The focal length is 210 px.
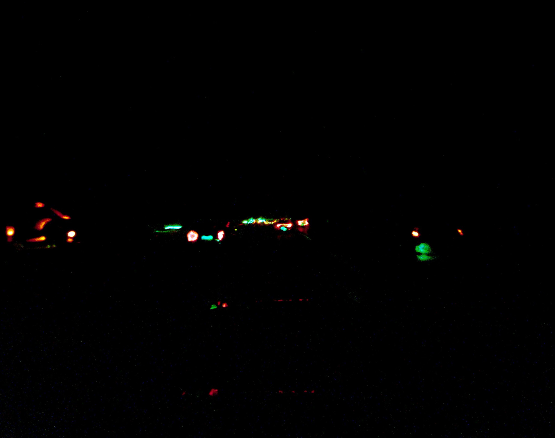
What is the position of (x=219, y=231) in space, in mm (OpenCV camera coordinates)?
(-2539, 539, 8490)

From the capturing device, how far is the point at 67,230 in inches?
257

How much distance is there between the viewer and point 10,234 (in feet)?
17.0

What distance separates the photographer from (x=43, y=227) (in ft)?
19.4

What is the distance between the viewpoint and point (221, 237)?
8348 mm

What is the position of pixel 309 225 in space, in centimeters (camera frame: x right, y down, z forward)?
(509, 147, 3794)

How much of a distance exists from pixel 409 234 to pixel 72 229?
407 inches

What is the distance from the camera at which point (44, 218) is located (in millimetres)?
5996

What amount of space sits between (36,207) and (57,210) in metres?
0.55

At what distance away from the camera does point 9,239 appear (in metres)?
5.16

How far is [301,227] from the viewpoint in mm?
38009

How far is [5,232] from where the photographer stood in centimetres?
513

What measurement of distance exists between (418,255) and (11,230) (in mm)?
10234

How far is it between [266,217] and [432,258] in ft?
187

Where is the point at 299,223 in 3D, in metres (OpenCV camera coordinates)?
(3.32, 1.11, 38.08)

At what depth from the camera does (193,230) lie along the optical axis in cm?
821
